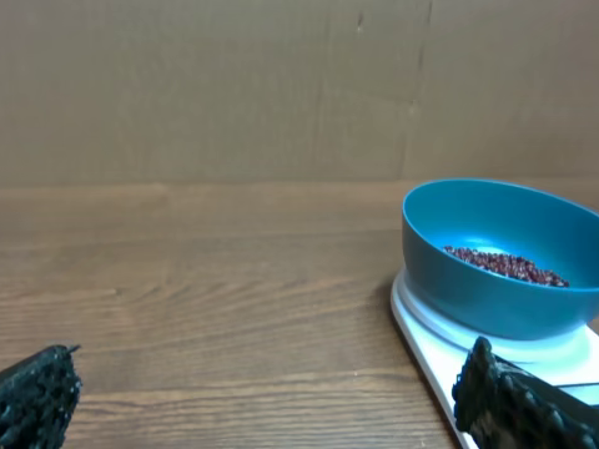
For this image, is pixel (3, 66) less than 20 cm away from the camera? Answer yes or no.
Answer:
no
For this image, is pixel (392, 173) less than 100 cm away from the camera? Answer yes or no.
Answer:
yes
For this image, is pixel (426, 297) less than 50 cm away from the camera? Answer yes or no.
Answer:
yes
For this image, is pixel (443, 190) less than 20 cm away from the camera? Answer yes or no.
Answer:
no
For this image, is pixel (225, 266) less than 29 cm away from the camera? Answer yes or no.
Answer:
no
